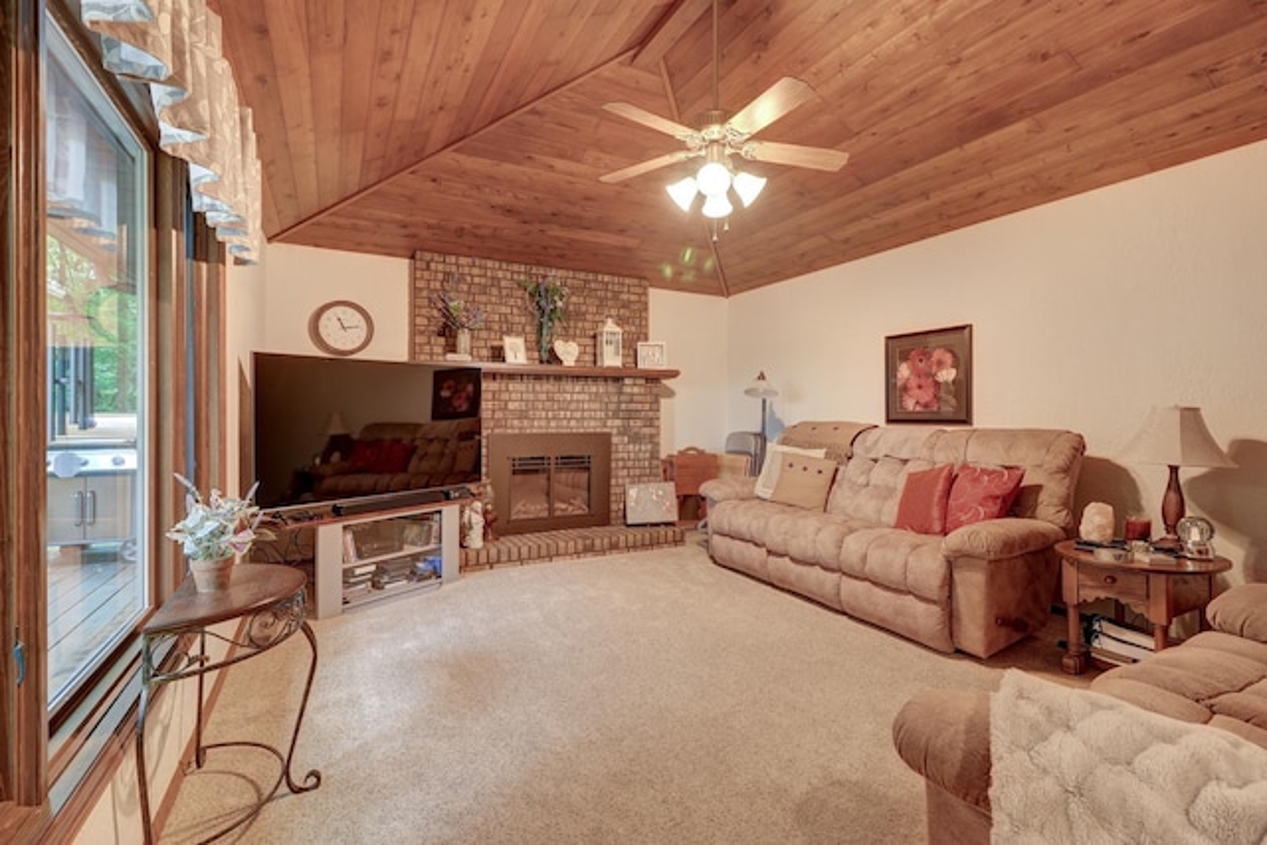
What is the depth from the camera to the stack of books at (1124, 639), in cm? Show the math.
Opposite edges: (1085, 626), (1153, 654)
Actual size across the view ≈ 34.0 cm
Size in the image = √((1153 − 1085)² + (654 − 626)²) = 74 px
Focal length ≈ 580 px
Depth = focal length × actual size / size in the image = 580 × 34.0 / 74 = 266.5 cm
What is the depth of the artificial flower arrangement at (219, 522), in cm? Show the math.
Opposite edges: (166, 533), (272, 533)
Actual size across the view ≈ 31.1 cm
Size in the image = 272 − 166 = 106 px
Depth = focal length × actual size / size in the image = 580 × 31.1 / 106 = 170.2 cm
